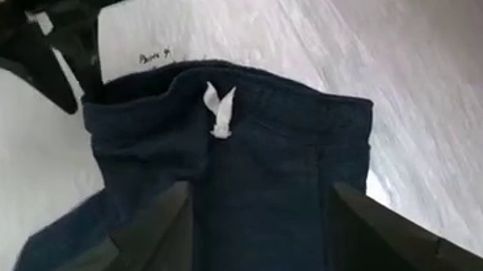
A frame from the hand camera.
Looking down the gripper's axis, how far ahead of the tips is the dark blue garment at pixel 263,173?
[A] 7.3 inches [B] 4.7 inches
A
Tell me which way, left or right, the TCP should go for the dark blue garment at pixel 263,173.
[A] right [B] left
A
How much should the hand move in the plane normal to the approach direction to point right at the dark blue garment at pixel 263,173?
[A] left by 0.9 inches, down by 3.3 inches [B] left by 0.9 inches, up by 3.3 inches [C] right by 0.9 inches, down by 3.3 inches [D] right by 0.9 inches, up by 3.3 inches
C
